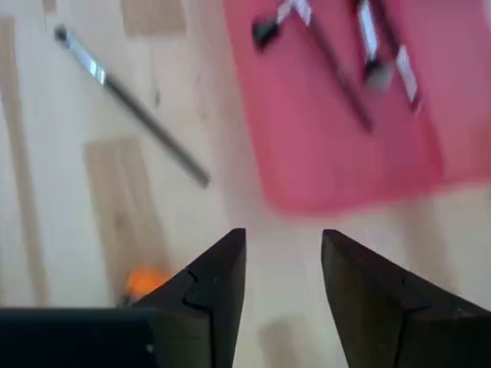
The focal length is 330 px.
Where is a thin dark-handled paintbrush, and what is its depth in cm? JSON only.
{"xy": [131, 102], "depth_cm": 23.9}
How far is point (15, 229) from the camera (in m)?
0.21
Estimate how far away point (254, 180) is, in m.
0.25
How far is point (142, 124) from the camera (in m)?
0.24
